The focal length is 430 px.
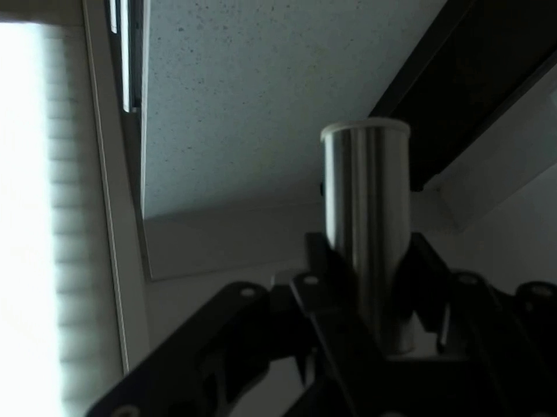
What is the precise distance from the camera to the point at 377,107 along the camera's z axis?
0.592m

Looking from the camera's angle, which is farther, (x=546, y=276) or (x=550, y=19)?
(x=546, y=276)

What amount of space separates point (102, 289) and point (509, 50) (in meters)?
0.700

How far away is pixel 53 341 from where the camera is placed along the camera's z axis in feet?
2.193

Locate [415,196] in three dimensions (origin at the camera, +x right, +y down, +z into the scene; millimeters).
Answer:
(287, -26, 891)

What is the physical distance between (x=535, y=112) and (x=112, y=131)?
725 mm

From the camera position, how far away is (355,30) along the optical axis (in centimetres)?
46.4

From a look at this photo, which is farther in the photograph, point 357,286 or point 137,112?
point 137,112

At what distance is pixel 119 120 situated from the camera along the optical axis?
786 mm

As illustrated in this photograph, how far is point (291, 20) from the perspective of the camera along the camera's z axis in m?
0.430

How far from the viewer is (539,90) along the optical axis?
0.654 m

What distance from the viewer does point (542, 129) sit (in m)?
0.696

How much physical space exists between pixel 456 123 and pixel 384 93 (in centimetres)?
14.3

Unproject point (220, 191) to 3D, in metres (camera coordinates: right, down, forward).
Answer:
(-0.093, -0.028, 0.690)

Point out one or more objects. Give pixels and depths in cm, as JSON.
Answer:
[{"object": "silver container", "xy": [366, 186], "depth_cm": 14.0}]

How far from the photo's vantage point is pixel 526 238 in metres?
0.759

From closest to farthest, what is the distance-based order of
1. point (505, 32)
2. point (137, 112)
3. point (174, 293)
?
point (505, 32), point (137, 112), point (174, 293)

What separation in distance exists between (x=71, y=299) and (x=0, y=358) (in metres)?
0.123
